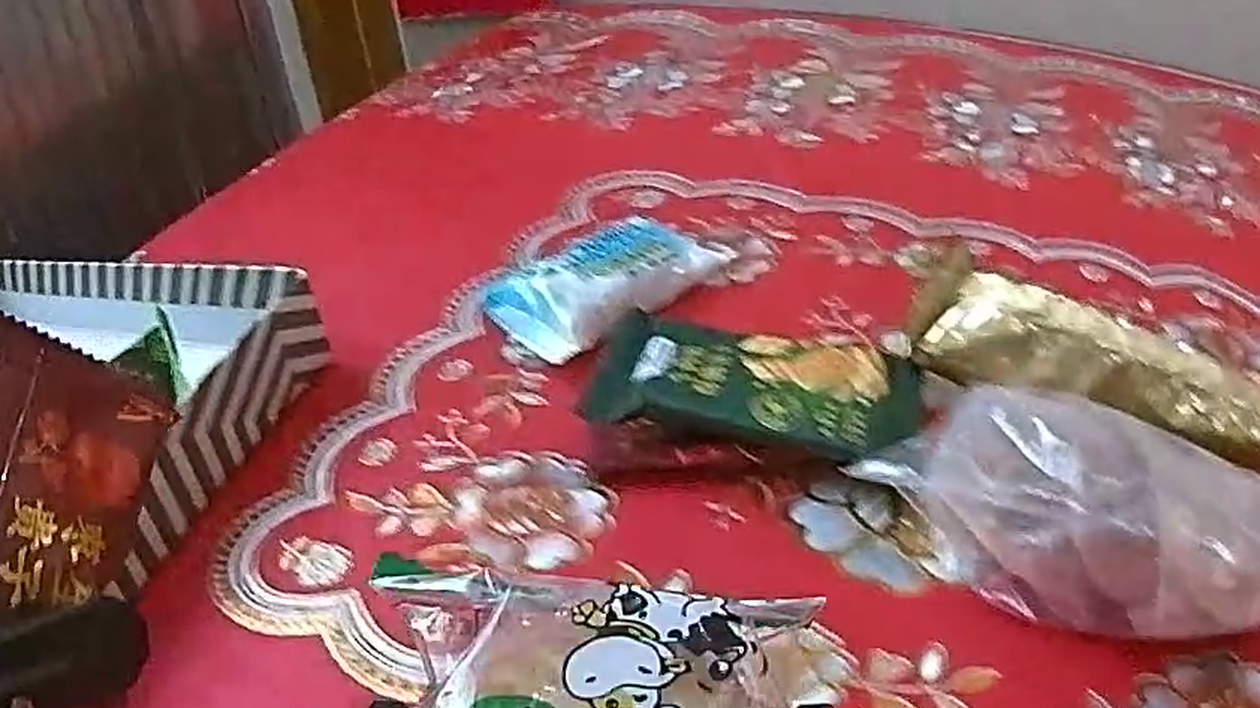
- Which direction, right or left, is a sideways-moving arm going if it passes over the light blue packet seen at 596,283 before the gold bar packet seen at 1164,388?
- right
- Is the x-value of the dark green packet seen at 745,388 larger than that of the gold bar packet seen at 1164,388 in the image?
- no
